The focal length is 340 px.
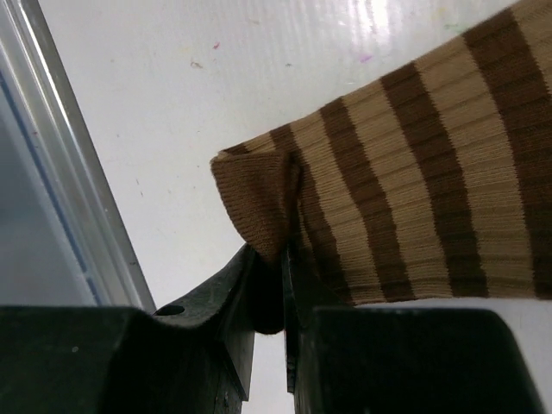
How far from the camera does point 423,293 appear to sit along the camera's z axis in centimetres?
13.0

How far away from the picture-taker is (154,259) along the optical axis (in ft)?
0.743

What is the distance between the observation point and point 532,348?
11.6cm

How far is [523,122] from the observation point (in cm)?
9.6

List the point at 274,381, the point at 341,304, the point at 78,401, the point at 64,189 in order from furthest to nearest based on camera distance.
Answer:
the point at 64,189 → the point at 274,381 → the point at 341,304 → the point at 78,401

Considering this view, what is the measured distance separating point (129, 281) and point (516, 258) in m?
0.244

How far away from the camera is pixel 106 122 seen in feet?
0.665

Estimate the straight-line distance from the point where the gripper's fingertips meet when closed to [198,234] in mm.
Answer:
60

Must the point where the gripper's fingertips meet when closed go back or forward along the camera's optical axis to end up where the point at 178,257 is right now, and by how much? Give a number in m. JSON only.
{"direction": "forward", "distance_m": 0.062}

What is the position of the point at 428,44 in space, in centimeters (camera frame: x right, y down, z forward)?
(4.4, -4.8, 10.1)

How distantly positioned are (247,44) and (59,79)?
0.151 metres

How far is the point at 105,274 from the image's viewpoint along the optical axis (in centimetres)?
27.1

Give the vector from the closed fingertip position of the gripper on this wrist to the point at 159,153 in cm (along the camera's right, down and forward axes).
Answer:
(-6.2, -4.7, 3.7)

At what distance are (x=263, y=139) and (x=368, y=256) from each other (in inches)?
2.47

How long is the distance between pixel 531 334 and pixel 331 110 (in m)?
0.103

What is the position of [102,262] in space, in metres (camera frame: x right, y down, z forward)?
(-0.143, 0.045, 0.267)

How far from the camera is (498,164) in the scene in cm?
10.3

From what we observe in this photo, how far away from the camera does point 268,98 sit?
13.8cm

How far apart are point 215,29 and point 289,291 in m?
0.111

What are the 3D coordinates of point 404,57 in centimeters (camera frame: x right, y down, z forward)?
(3.8, -4.7, 10.6)

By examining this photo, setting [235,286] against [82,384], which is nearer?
[82,384]

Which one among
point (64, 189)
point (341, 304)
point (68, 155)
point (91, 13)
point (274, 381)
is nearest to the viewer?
point (341, 304)

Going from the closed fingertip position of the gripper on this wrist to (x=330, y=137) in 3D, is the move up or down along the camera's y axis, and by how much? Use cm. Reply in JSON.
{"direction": "up", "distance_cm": 4.4}

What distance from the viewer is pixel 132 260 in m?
0.245

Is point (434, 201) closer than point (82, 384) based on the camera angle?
No

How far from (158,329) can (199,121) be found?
0.135 metres

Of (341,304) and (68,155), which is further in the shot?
(68,155)
